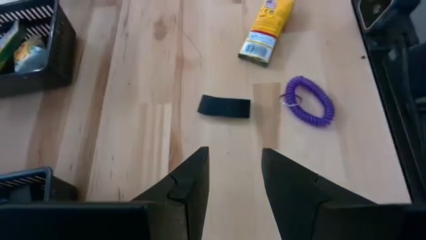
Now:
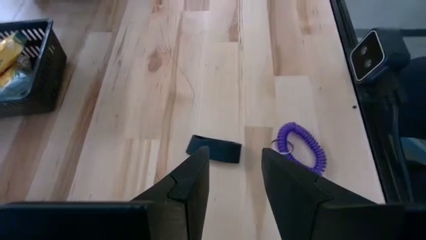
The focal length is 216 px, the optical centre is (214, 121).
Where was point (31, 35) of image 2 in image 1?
[40, 12]
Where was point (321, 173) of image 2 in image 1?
[330, 122]
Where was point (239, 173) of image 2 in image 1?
[250, 127]
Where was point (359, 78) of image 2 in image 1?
[367, 26]
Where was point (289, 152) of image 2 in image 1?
[297, 104]
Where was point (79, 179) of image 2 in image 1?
[101, 143]
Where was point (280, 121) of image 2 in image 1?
[287, 75]
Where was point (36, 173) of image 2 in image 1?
[62, 141]
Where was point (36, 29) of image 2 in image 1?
[44, 6]
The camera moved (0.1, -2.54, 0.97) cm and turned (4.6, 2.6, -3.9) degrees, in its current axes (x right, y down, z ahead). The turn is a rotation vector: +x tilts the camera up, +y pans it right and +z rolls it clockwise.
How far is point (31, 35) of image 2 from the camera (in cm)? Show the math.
In image 1: (40, 12)
Lens distortion: small
Corrected for the turn = (40, 12) rotated by (-4.6, -2.6, 3.9) degrees = (38, 18)
Parallax in y = 18 - 35 = -17 px
Pixels from centre = 18 - 121 = -103 px
Depth = (focal length * move down - pixels from centre * move ahead) / parallax = (216 * (-2.54) - (-103) * 0.97) / (-17) = (-548.64 - (-99.91)) / (-17) = -448.73 / (-17) = 26.4 cm
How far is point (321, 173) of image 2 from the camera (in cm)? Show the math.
In image 1: (330, 122)
Lens distortion: small
Corrected for the turn = (330, 122) rotated by (-4.6, -2.6, 3.9) degrees = (317, 147)
Parallax in y = 147 - 173 = -26 px
Pixels from centre = 147 - 121 = 26 px
Depth = (focal length * move down - pixels from centre * move ahead) / parallax = (216 * (-2.54) - 26 * 0.97) / (-26) = (-548.64 - 25.22) / (-26) = -573.86 / (-26) = 22.1 cm
